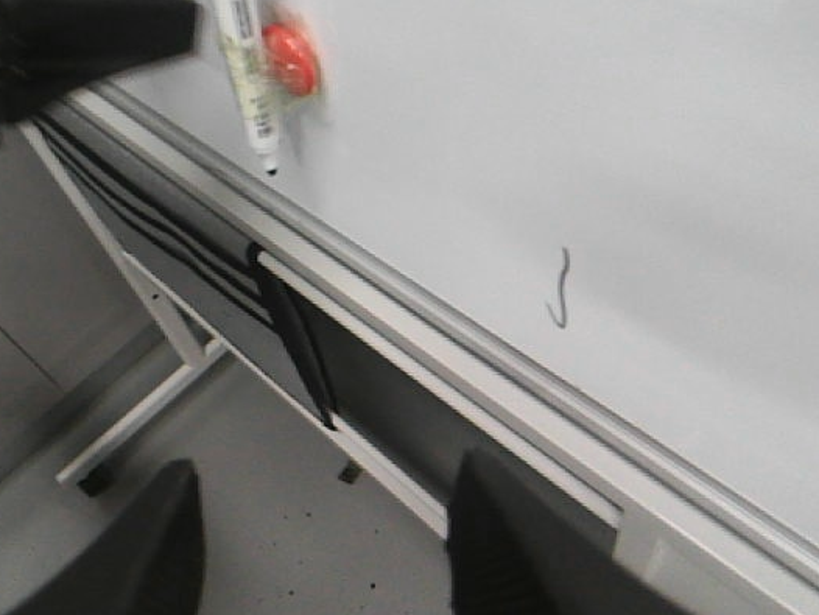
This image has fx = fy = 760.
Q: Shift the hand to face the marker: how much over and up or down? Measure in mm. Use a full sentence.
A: To center the marker on the tool axis, the gripper moves 34 mm to the left and 72 mm up.
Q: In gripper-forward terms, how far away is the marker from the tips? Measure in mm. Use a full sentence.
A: For the fingertips to be even with the marker, the arm must advance 187 mm.
